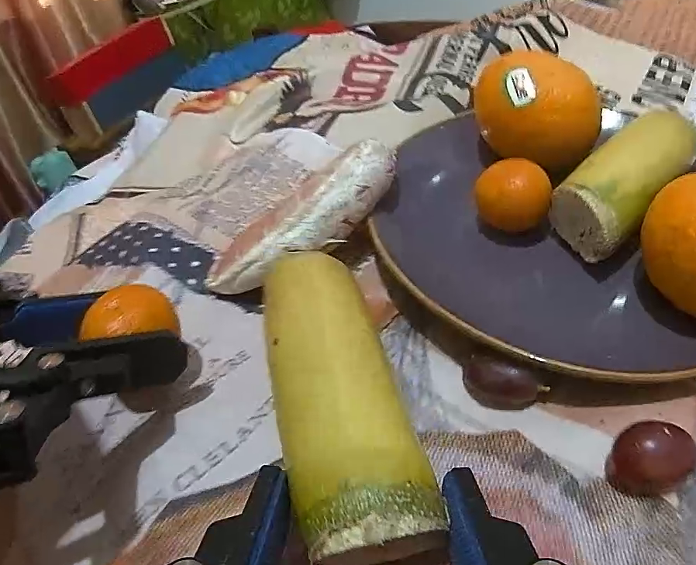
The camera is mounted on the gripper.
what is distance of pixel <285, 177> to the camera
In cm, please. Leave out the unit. 25.8
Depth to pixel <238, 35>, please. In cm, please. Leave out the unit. 134.2
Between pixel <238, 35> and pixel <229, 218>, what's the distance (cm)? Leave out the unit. 136.8
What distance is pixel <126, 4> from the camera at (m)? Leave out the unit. 1.457
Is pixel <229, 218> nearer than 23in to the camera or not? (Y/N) Y
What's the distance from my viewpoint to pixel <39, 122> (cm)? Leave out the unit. 140.9
